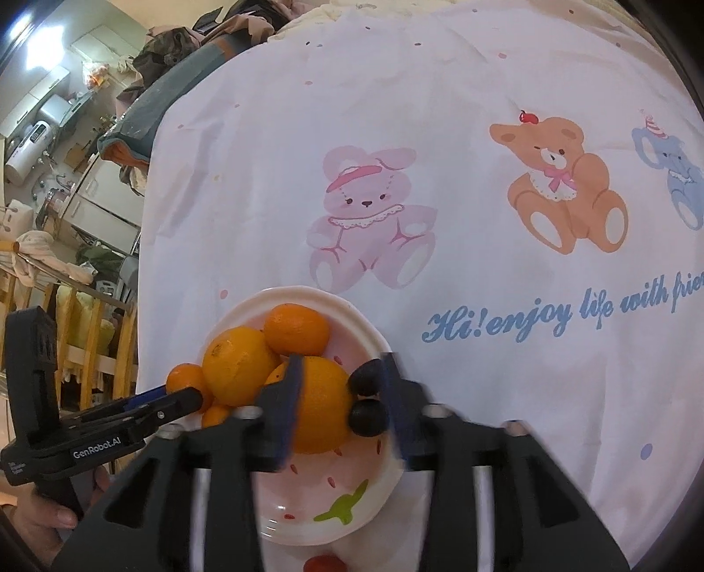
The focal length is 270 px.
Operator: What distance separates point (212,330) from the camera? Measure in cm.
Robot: I'd estimate 22.2 cm.
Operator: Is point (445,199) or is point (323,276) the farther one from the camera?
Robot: The farther one is point (323,276).
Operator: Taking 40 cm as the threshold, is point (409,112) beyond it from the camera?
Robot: no
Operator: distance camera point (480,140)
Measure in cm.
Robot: It's about 17.7 cm away.
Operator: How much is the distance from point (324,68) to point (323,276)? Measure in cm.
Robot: I get 32.8 cm.
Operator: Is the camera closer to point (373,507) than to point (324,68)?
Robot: yes
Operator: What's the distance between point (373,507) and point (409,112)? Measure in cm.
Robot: About 32.7 cm apart.
